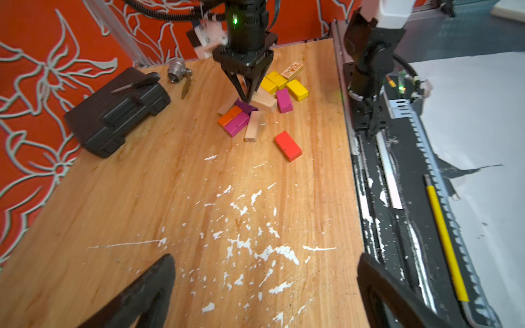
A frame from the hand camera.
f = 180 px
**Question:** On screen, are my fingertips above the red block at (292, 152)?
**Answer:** No.

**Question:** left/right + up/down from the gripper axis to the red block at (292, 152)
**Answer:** The gripper should go 5.4 cm right and 6.7 cm down.

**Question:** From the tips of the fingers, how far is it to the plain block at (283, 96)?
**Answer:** About 40.1 cm from the plain block at (283, 96).

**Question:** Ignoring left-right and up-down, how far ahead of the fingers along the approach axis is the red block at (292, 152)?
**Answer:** The red block at (292, 152) is 26.9 cm ahead.

